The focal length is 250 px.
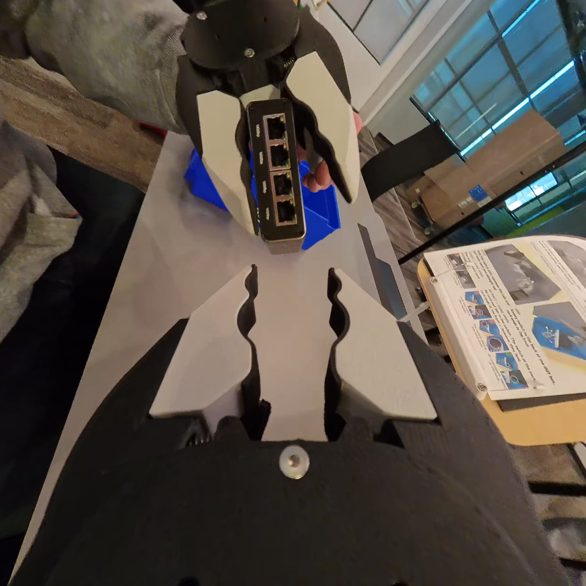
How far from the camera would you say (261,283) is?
44.9 centimetres

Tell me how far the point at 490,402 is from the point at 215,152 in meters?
0.48

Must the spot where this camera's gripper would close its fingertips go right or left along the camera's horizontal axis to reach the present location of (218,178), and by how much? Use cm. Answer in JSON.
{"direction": "left", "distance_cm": 4.4}

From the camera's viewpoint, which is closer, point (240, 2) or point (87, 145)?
point (240, 2)

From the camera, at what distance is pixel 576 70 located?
408.3 cm

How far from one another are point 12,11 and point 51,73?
1.60 m

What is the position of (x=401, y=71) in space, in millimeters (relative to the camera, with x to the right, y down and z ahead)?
(1847, -3759, 4174)

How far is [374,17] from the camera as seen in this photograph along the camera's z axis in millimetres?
3811

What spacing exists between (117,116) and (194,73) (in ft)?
5.56

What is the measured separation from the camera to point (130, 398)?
6.5cm

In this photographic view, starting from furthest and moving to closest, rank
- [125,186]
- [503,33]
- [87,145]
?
[503,33]
[87,145]
[125,186]

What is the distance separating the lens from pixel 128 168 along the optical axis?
1.24 metres

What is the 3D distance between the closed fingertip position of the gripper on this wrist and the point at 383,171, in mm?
1460

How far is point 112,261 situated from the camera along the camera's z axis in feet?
1.10

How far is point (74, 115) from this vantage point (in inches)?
46.60

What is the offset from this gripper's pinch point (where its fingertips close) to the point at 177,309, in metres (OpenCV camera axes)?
(-0.158, 0.038, 0.183)

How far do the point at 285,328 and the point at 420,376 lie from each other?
36.4 cm

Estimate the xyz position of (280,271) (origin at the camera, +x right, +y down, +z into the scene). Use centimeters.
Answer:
(-2.5, -4.3, 49.1)

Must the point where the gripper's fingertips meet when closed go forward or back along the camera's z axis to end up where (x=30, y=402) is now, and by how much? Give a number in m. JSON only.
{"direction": "forward", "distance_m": 0.090}

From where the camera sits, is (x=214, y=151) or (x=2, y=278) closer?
(x=214, y=151)

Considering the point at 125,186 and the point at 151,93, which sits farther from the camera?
the point at 125,186

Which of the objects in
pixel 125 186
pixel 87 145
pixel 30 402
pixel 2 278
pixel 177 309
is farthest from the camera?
pixel 87 145

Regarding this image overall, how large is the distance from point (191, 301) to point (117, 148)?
1.39m

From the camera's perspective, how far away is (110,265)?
0.33m

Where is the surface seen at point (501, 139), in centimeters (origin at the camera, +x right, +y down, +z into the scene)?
(265.0, -195.5, 312.8)

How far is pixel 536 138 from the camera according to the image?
2823 mm
